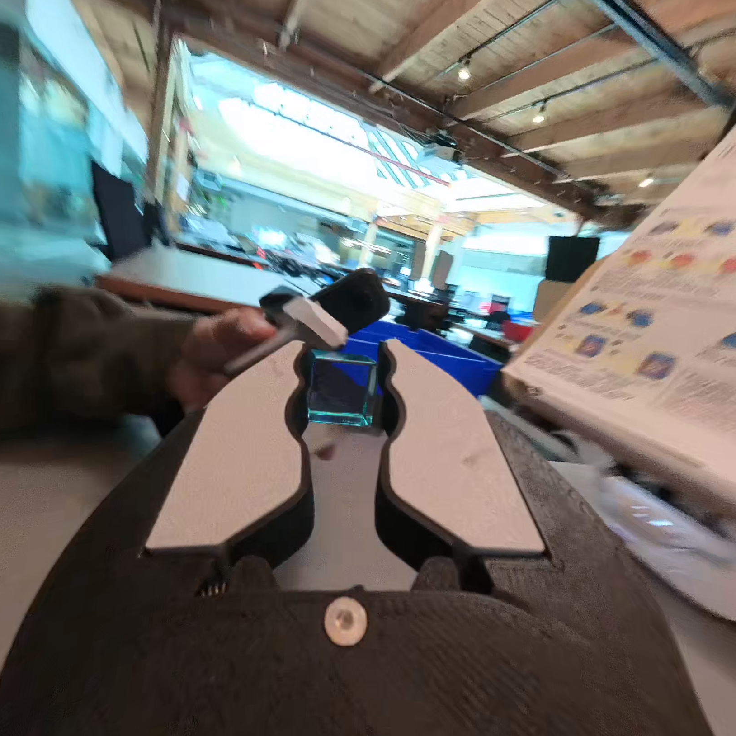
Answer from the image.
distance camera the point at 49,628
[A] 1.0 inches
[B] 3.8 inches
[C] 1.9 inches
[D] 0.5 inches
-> [C]
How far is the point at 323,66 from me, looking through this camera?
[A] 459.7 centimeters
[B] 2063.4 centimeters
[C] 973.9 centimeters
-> [A]
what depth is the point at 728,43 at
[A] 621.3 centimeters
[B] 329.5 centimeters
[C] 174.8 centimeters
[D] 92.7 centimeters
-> [B]
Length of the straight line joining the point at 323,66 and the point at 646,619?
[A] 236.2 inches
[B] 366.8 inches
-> [A]
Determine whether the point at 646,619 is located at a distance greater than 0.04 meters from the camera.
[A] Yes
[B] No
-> [A]
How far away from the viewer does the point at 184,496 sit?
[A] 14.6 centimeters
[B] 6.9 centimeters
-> [B]
